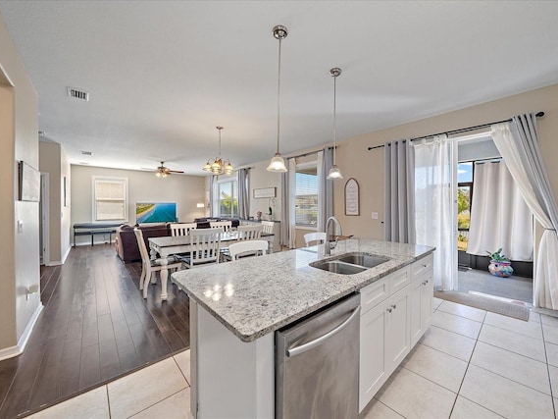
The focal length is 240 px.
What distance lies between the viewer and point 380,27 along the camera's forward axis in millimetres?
1815

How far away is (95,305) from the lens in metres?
3.18

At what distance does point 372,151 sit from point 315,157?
4.57 feet

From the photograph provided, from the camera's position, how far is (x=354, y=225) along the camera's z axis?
15.0 ft

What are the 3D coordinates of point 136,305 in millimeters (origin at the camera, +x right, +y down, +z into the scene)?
(-1800, 1228, 3158)

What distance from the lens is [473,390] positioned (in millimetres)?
1621

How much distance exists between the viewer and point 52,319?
9.21 feet

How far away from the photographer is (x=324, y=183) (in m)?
4.98

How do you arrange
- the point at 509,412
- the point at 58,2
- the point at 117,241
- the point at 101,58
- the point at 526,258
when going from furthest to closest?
the point at 117,241, the point at 526,258, the point at 101,58, the point at 58,2, the point at 509,412

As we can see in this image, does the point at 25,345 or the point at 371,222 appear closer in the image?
the point at 25,345

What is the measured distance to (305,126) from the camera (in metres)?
4.03

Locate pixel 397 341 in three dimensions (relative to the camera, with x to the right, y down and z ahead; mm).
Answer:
(876, 971, 1706)

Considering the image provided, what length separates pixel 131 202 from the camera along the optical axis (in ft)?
29.5

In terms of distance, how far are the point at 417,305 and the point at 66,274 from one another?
574 cm

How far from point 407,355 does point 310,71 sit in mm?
2798

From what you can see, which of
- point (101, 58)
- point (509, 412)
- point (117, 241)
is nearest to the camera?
point (509, 412)

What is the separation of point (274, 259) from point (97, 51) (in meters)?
2.39

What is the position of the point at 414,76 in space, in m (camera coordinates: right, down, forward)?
(1.45, -1.42, 2.46)

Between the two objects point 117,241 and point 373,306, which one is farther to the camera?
point 117,241

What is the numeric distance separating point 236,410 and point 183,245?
2.67m

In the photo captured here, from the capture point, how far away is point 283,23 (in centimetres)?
180

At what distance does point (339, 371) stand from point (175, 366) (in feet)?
4.90

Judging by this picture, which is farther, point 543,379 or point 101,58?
point 101,58
